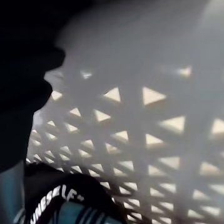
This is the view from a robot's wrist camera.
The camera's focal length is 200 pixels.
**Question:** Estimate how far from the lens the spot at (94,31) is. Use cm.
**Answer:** approx. 8.5 cm

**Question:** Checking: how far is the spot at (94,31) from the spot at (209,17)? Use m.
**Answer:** approx. 0.040 m

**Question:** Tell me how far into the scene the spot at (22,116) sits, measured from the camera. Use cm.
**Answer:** approx. 6.8 cm

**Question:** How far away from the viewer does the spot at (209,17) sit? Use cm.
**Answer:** approx. 7.1 cm

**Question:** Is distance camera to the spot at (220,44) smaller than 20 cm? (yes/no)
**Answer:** yes

